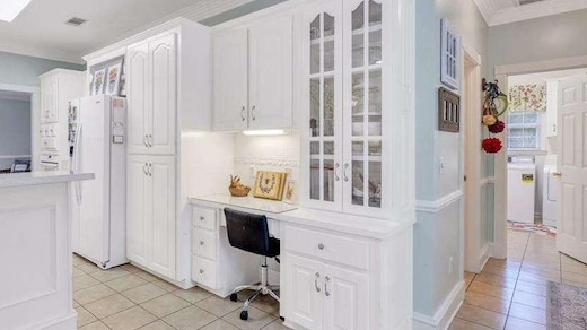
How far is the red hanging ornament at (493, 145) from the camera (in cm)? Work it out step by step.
Edges: (481, 145), (503, 145)
True span: about 22.9 cm
Span in pixels = 503 - 481 = 22 px
Focal length: about 350 px
Depth = focal length * true span / span in pixels = 350 * 22.9 / 22 = 364.3 cm
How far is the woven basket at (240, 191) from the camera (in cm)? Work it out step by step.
Edges: (228, 190), (250, 190)
True span: about 19.6 cm
Span in pixels = 250 - 228 = 22 px
Depth = focal length * true span / span in pixels = 350 * 19.6 / 22 = 311.8 cm
